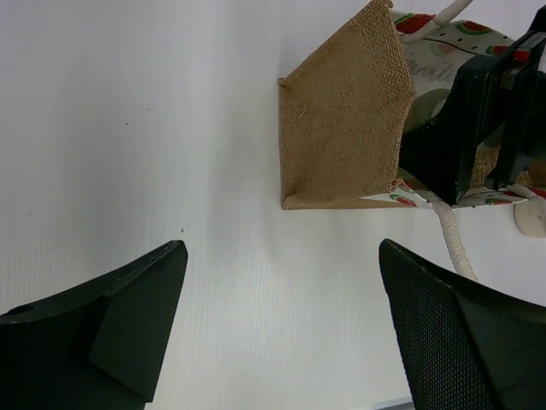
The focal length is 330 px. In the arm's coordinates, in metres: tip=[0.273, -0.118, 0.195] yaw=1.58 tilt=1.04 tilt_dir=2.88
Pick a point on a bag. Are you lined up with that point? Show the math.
Bag: pixel (347, 102)
Spot straight below the gripper: (202, 245)
Gap right in the picture ≈ 0.084 m
Gap up in the picture ≈ 0.107 m
Picture right, in the arm's axes = (cos(yaw), sin(yaw)) = (cos(1.58), sin(1.58)) = (-0.009, 1.000)
Picture up, in the arm's axes = (-sin(yaw), cos(yaw)) = (-1.000, -0.009)
Move = gap right × picture right + gap up × picture up = 0.084 × (-0.009, 1.000) + 0.107 × (-1.000, -0.009) = (-0.108, 0.083) m
New position = tip + move = (0.273, -0.118) + (-0.108, 0.083) = (0.165, -0.035) m
Distance to move = √((-0.108)² + 0.083²) = 0.136 m
Lined up (within 0.02 m)? 0.136 ≥ 0.02, so no
